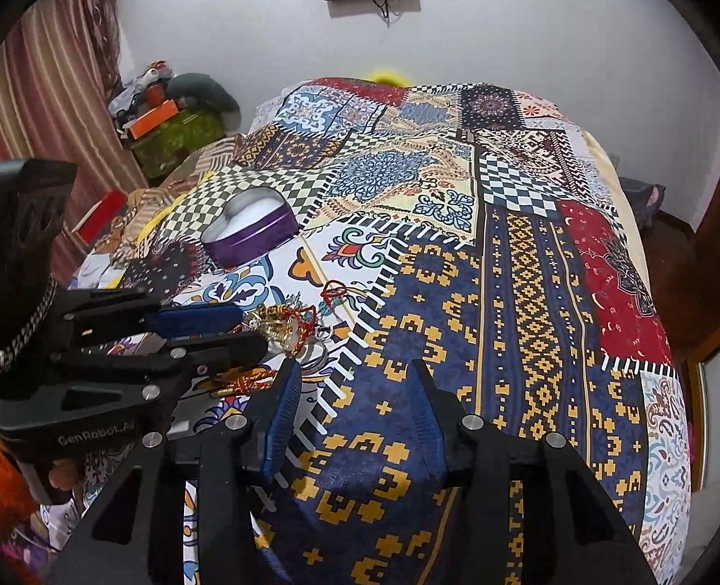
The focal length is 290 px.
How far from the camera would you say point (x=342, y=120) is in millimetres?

It's roughly 499 millimetres from the lens.

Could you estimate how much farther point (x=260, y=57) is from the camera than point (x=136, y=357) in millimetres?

About 983 millimetres.

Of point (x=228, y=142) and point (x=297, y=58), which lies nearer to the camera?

Point (x=228, y=142) sits closer.

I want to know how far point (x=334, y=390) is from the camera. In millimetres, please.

That's 126 millimetres.

